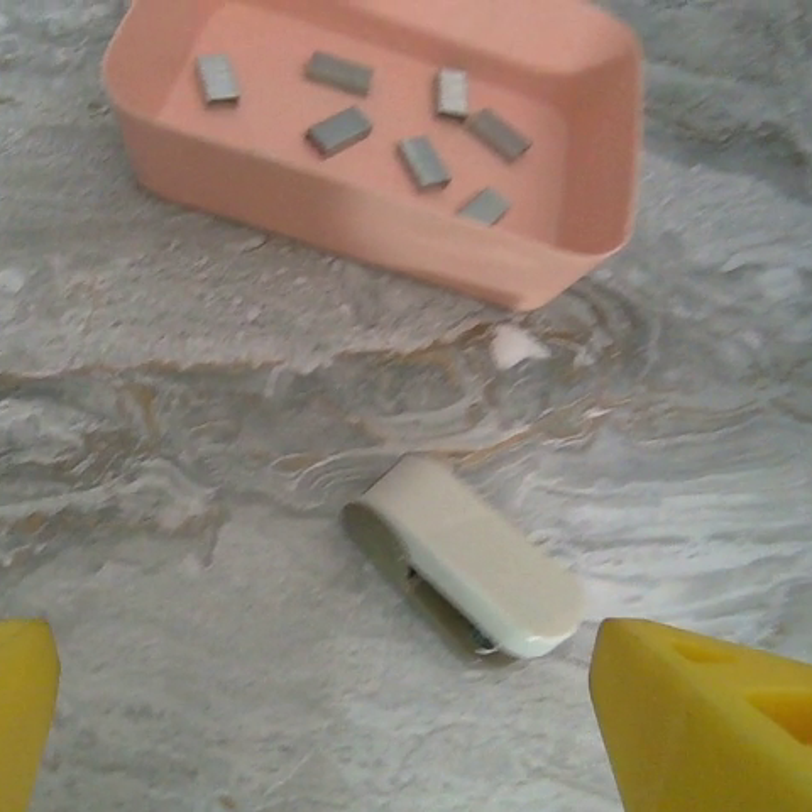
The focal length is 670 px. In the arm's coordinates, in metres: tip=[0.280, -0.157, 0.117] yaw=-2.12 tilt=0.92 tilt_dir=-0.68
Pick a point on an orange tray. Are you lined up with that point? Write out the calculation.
Orange tray: at (357, 220)
Spot straight below the gripper: (263, 694)
Gap right in the image: about 0.024 m
Gap up in the image: about 0.145 m
Image right, in the arm's axes = (cos(yaw), sin(yaw)) = (cos(-2.12), sin(-2.12)) = (-0.522, -0.853)
Image up, in the arm's axes = (-sin(yaw), cos(yaw)) = (0.853, -0.522)
Move = gap right * image right + gap up * image up = 0.024 * (-0.522, -0.853) + 0.145 * (0.853, -0.522) = (0.111, -0.096) m
Target = tip + move = (0.280, -0.157) + (0.111, -0.096) = (0.391, -0.253) m
Distance to move = sqrt(0.111^2 + (-0.096)^2) = 0.147 m
Lined up (within 0.02 m)? 0.147 >= 0.02, so no
